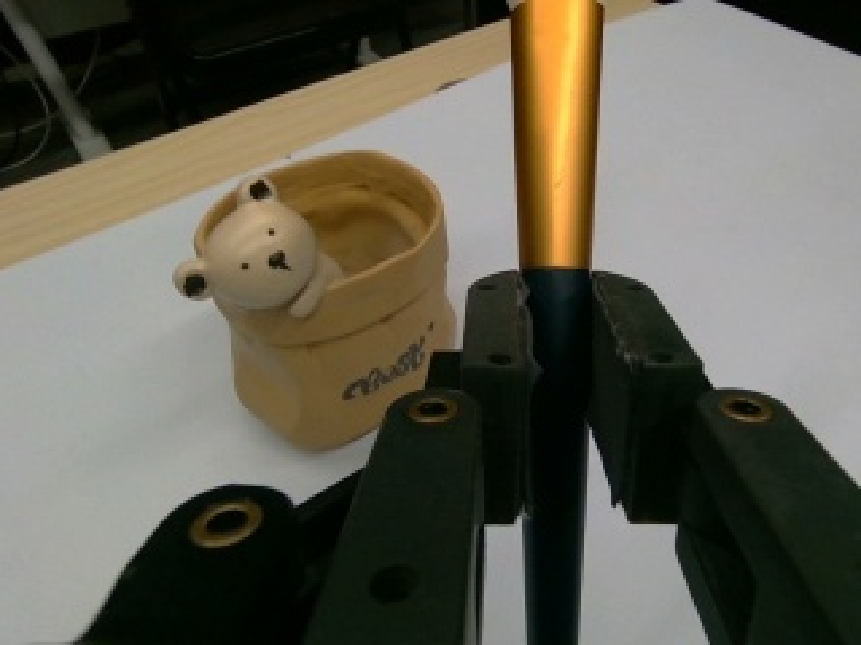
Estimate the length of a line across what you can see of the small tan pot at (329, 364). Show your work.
Actual size ~ 10.0 cm
Edge pixels: (317, 159), (352, 439)
Apparent size = sqrt((352 - 317)**2 + (439 - 159)**2) = 282 px
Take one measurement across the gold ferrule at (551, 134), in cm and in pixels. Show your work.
Actual size ~ 1.2 cm
Edge pixels: (515, 134), (595, 134)
Apparent size = 595 - 515 = 80 px
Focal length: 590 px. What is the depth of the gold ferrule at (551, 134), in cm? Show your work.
Distance = focal length * actual size / apparent size = 590 * 1.2 / 80 = 8.8 cm
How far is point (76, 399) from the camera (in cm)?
22.5
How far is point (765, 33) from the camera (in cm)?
46.2
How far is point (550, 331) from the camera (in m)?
0.09
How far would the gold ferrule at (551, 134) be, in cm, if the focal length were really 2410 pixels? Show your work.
Distance = focal length * actual size / apparent size = 2410 * 1.2 / 80 = 36.1 cm
